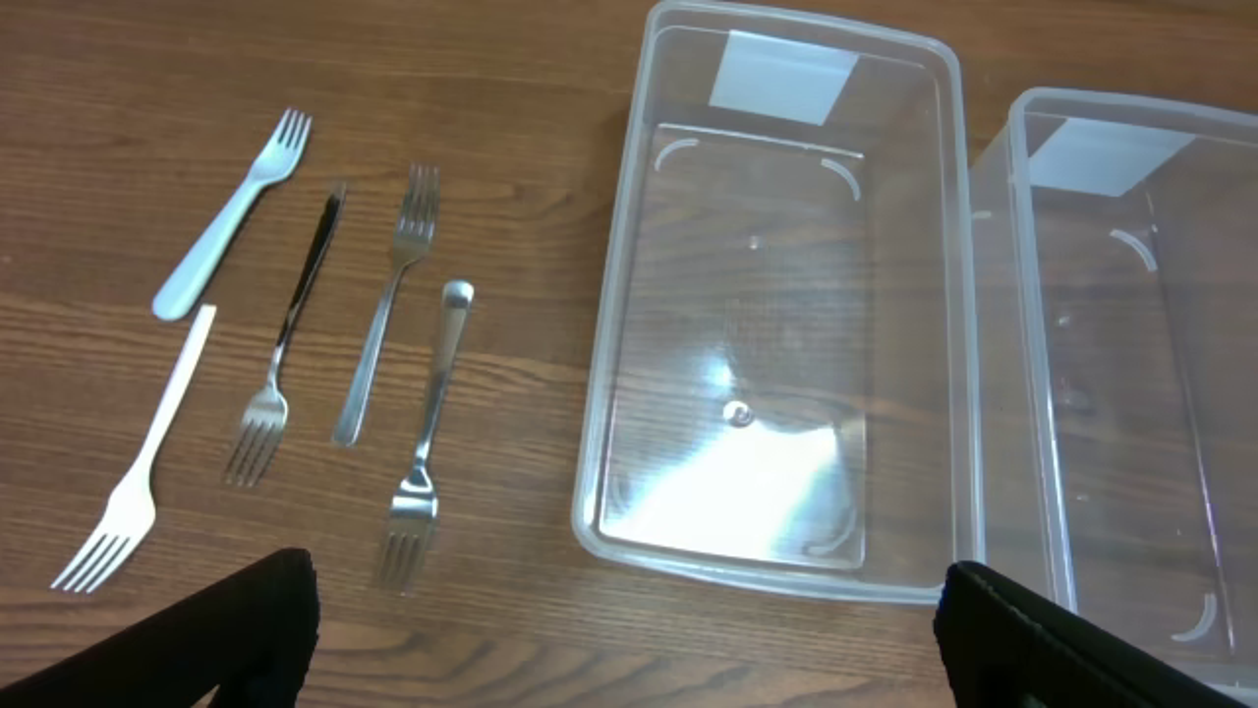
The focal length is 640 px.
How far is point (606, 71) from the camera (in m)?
0.47
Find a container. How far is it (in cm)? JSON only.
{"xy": [779, 445], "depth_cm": 39.0}
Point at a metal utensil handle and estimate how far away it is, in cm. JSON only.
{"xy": [457, 294], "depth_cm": 40.5}
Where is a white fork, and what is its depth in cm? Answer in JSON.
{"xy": [272, 168], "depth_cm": 42.0}
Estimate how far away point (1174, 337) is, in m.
0.43
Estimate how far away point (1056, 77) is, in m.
0.50
